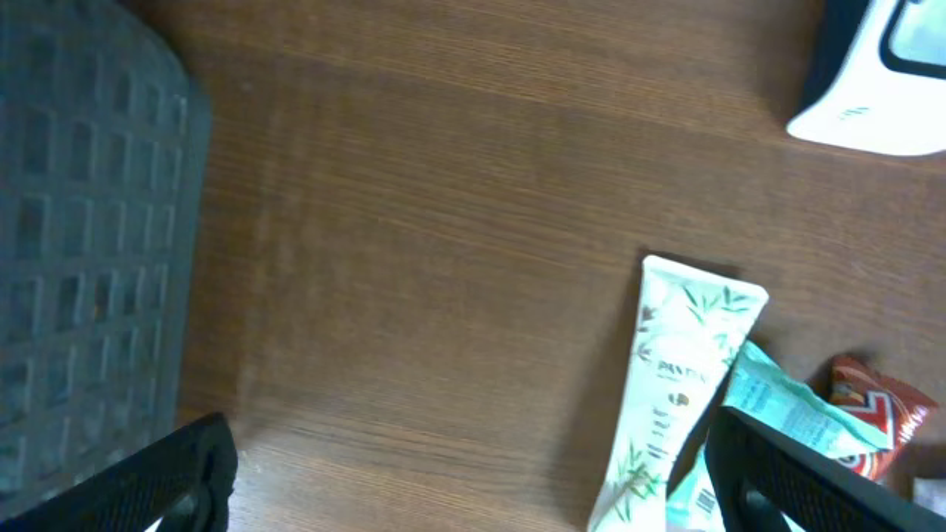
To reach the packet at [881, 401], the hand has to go right.
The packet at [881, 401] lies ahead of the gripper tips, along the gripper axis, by 156 mm.
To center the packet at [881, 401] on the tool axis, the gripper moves 251 mm right and 130 mm down.
